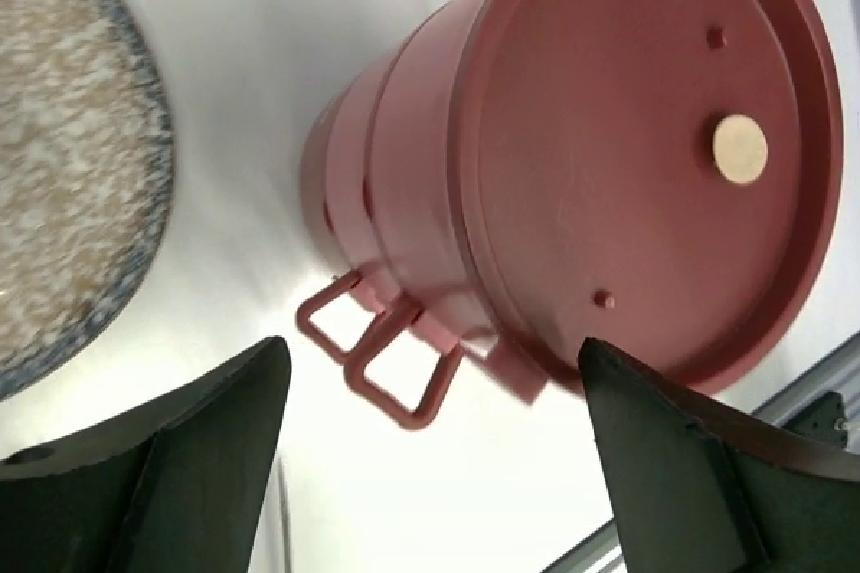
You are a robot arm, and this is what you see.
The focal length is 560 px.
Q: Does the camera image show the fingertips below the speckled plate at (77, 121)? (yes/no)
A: yes
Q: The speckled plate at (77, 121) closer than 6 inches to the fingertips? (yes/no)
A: no
